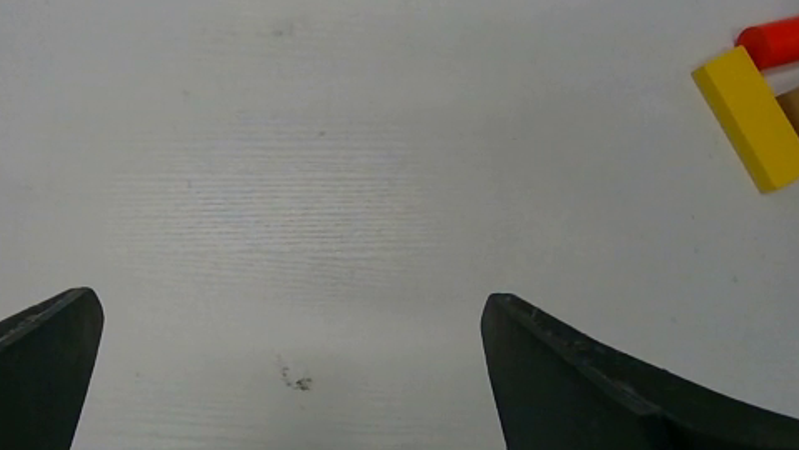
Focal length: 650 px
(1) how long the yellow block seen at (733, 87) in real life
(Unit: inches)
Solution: 2.9 inches
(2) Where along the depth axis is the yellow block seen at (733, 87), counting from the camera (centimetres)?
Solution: 33.7 centimetres
